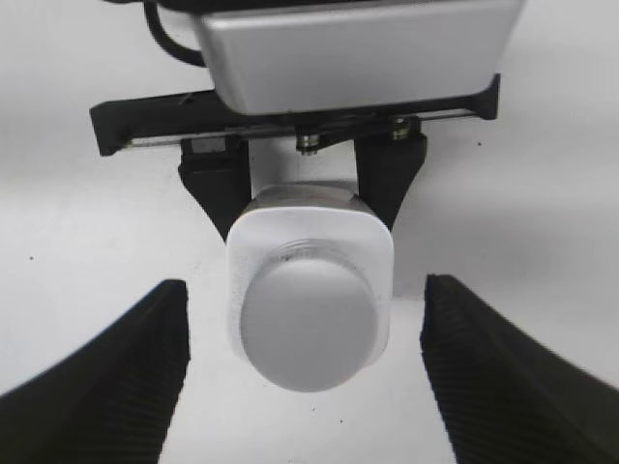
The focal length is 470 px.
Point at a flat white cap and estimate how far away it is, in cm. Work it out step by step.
Pixel: (307, 325)
Edges: (309, 253), (309, 391)
Size in pixels = 391 - 253 = 138 px
Physical size ~ 3.9 cm
Depth = focal length * physical size / size in pixels = 470 * 3.9 / 138 = 13.3 cm
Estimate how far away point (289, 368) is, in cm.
13.0
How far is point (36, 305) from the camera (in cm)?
25.6
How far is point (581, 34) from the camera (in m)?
0.231
